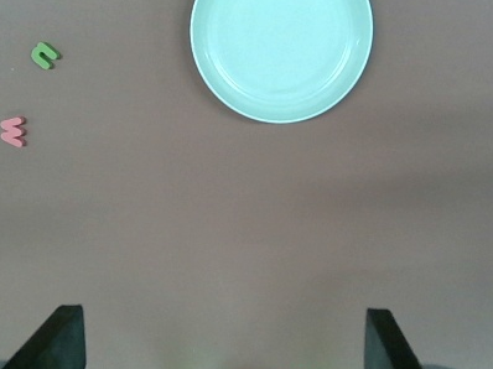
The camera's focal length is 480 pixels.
- Wrist-cam up/down from the gripper axis toward the blue plate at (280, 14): up
- the blue plate lateral displacement from the fingertips: 4cm right
- forward TCP travel left to the blue plate: 39cm
